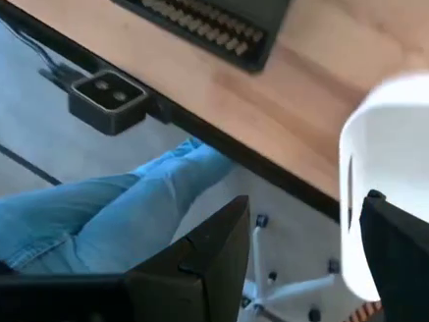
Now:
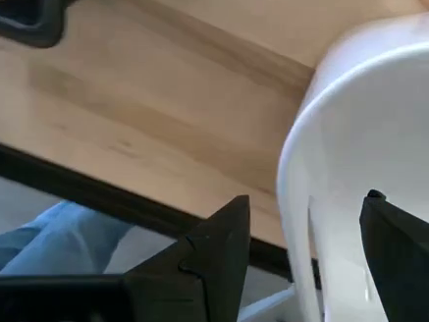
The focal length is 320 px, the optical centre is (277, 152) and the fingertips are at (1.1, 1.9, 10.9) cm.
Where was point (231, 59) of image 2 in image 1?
[322, 80]
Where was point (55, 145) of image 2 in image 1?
[215, 114]
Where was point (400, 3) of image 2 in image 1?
[419, 64]
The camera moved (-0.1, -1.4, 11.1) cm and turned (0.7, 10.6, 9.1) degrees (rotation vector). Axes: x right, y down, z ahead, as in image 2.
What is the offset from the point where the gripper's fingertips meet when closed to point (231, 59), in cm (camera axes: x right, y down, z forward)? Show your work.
Same point in image 1: (322, 80)
Lens distortion: small
Without the rotation = (322, 80) rotated by (-0.7, -10.6, -9.1) degrees = (251, 83)
Parallax in y = 83 - 59 = 24 px
Pixels from centre = 83 - 152 = -69 px
Depth = (focal length × move down - pixels from centre × move ahead) / parallax = (320 × (-1.4) - (-69) × 11.1) / 24 = (-448 - (-765.9)) / 24 = 317.9 / 24 = 13.2 cm
Right of the camera = (x - centre x) × depth / focal length = (231 - 277) × 13.2 / 320 = -1.9 cm
Down from the camera = (y - centre y) × depth / focal length = (59 - 152) × 13.2 / 320 = -3.8 cm
From the fingertips = (right, down, depth) - fingertips = (-1.9, -3.8, 13.2) - (1.1, 1.9, 10.9) = (-3.0, -5.7, 2.3) cm
Between the fingers? no
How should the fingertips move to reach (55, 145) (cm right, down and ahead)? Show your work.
Same point in image 1: (215, 114)
Lens distortion: small
Without the rotation = (215, 114) rotated by (-0.7, -10.6, -9.1) degrees = (146, 132)
Parallax in x = 146 - 55 = 91 px
Pixels from centre = 146 - 277 = -131 px
Depth = (focal length × move right - pixels from centre × move ahead) / parallax = (320 × (-0.1) - (-131) × 11.1) / 91 = (-32 - (-1454.1)) / 91 = 1422.1 / 91 = 15.6 cm
Right of the camera ≈ -11.0 cm
Down from the camera ≈ -0.4 cm
From the fingertips = (right, down, depth) - fingertips = (-11.0, -0.4, 15.6) - (1.1, 1.9, 10.9) = (-12.1, -2.3, 4.7) cm
Between the fingers? no
